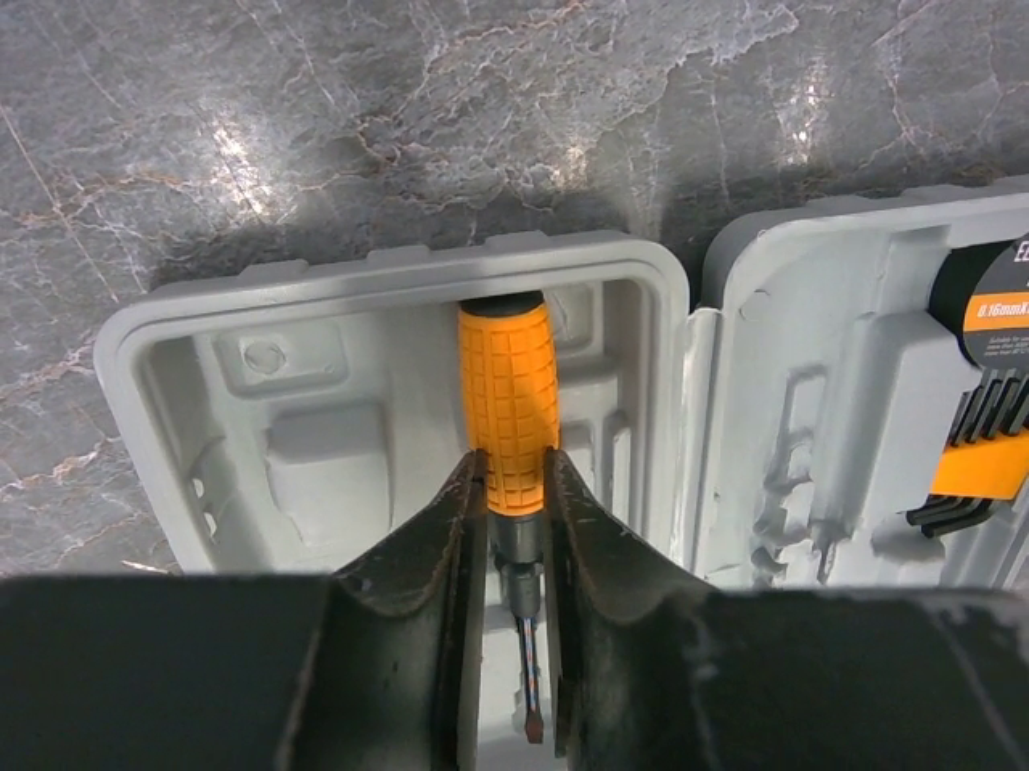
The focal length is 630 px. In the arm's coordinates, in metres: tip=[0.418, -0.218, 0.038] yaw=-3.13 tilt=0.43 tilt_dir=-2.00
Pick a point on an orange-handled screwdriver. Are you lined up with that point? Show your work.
Orange-handled screwdriver: at (507, 403)
Spot straight below the gripper: (515, 470)
Error right in the picture ~ -0.002 m
Error up in the picture ~ 0.019 m
Picture right, in the arm's axes = (cos(yaw), sin(yaw)) = (cos(-3.13), sin(-3.13)) = (-1.000, -0.012)
Picture up, in the arm's axes = (-sin(yaw), cos(yaw)) = (0.012, -1.000)
Move = error right * picture right + error up * picture up = -0.002 * (-1.000, -0.012) + 0.019 * (0.012, -1.000) = (0.002, -0.019) m
Goal = tip + move = (0.418, -0.218) + (0.002, -0.019) = (0.420, -0.237) m
Distance to move = sqrt(0.002**2 + (-0.019)**2) = 0.019 m
Lined up (within 0.02 m)? 0.019 < 0.02, so yes
